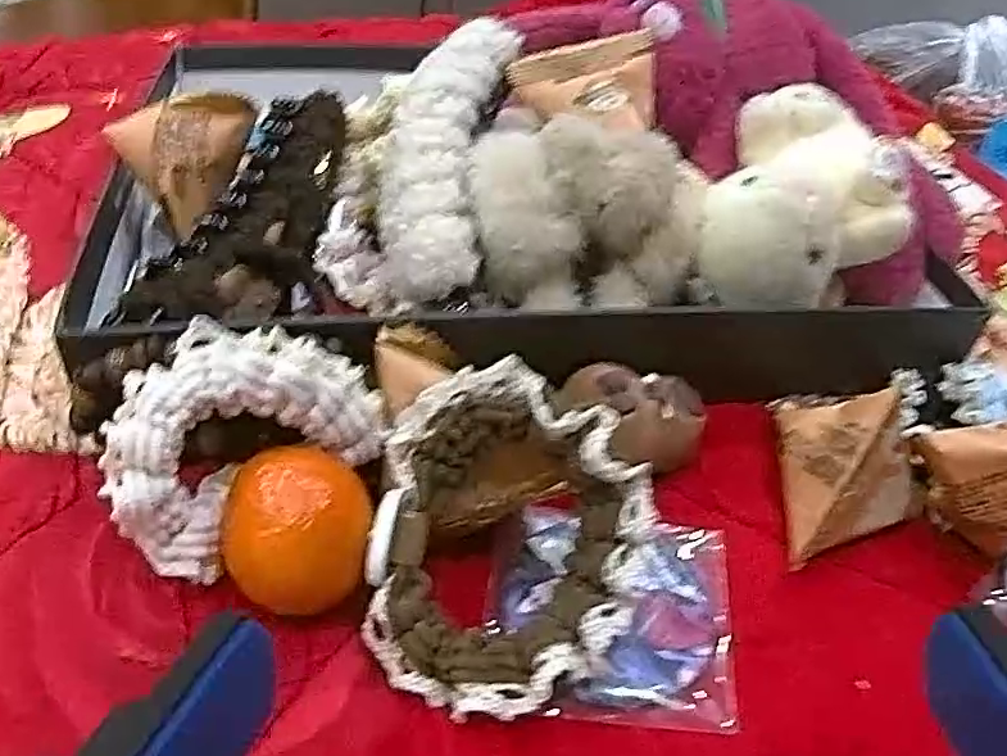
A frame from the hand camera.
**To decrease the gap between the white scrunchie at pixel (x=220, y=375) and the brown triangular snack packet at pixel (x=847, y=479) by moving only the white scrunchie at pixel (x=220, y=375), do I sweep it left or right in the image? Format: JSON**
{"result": "right"}

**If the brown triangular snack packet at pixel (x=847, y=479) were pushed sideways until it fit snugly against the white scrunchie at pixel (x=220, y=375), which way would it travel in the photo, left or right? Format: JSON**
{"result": "left"}

